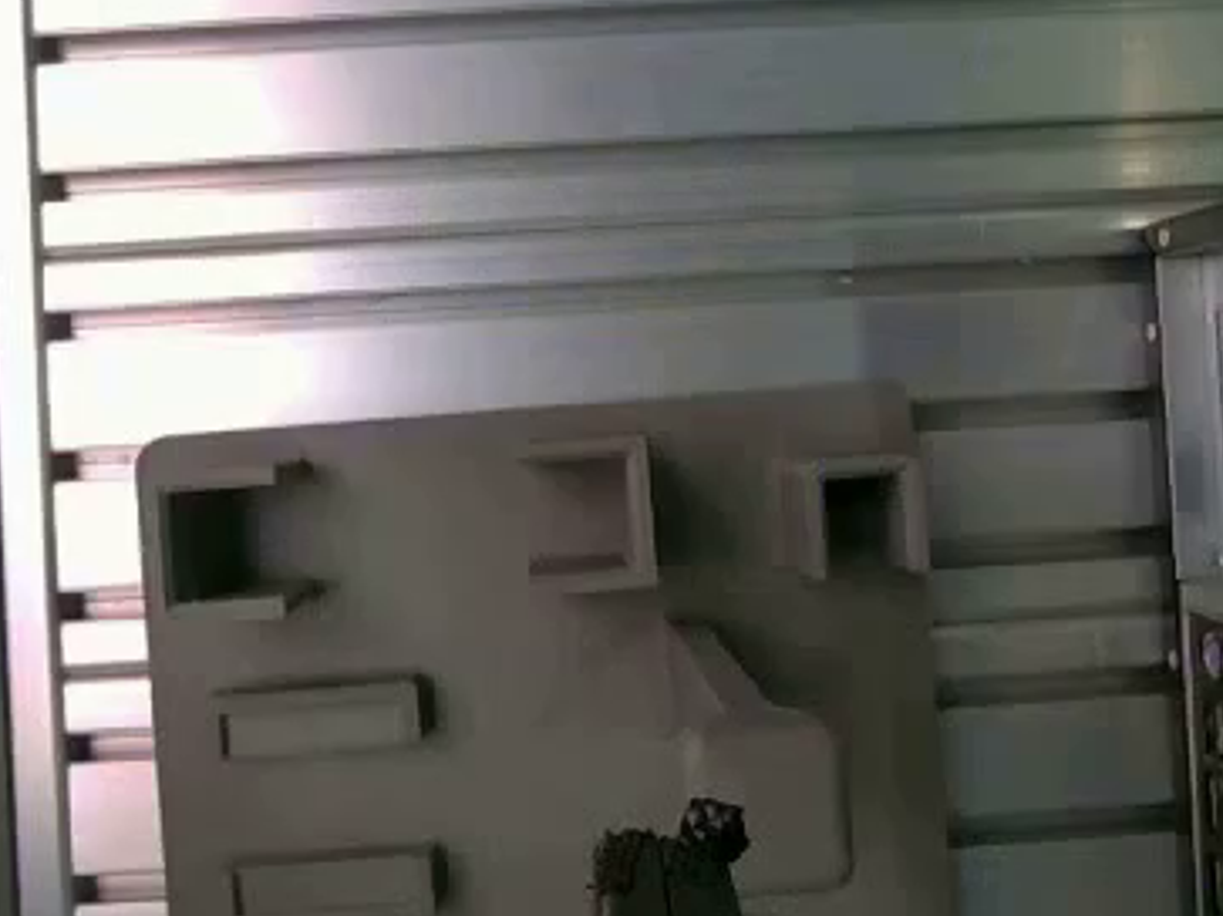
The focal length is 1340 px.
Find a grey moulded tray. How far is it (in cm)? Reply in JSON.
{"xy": [459, 644], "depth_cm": 37.0}
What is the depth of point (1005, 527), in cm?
37.9
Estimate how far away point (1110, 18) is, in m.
0.39
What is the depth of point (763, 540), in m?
0.37
